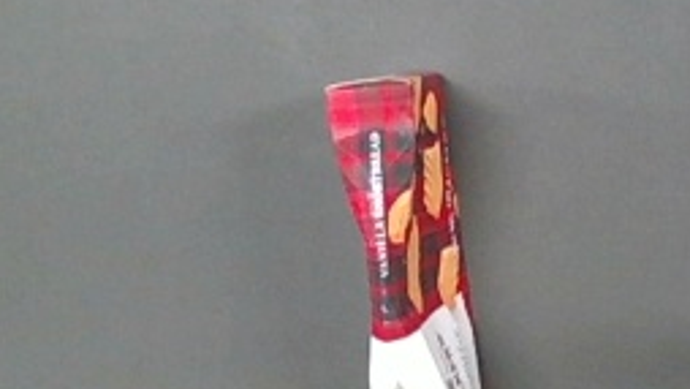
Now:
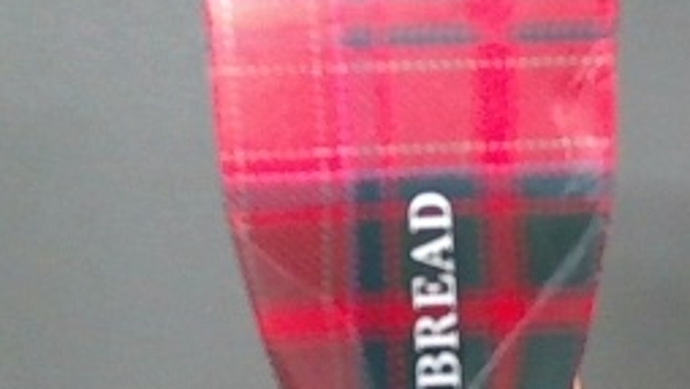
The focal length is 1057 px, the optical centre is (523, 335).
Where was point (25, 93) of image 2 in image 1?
[330, 79]
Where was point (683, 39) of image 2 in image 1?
out of view
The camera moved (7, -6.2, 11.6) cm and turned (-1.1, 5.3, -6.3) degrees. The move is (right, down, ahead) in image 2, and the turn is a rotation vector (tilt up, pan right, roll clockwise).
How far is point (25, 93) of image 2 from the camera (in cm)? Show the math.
In image 1: (330, 79)
Lens distortion: small
Corrected for the turn = (330, 79) rotated by (1.1, -5.3, 6.3) degrees = (257, 26)
Parallax in x = 257 - 25 = 232 px
Pixels from centre = 257 - 523 = -266 px
Depth = (focal length * move right - pixels from centre * move ahead) / parallax = (1057 * 7 - (-266) * 11.6) / 232 = (7399 - (-3085.6)) / 232 = 10484.6 / 232 = 45.2 cm
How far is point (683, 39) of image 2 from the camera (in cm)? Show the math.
In image 1: out of view, so can't triangulate
Depth: about 45.4 cm
